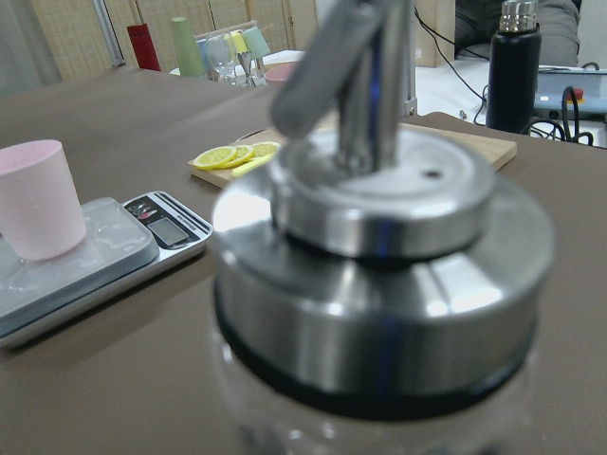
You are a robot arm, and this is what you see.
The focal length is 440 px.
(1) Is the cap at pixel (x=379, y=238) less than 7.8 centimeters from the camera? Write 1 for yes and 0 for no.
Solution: 0
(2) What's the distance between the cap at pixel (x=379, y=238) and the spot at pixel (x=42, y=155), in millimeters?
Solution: 326 millimeters
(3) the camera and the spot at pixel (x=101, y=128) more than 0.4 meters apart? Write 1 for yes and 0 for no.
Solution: 1
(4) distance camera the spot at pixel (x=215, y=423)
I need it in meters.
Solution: 0.258 meters
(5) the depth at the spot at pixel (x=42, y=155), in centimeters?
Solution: 37.8 centimeters
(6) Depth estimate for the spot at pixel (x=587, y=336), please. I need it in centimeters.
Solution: 27.0 centimeters
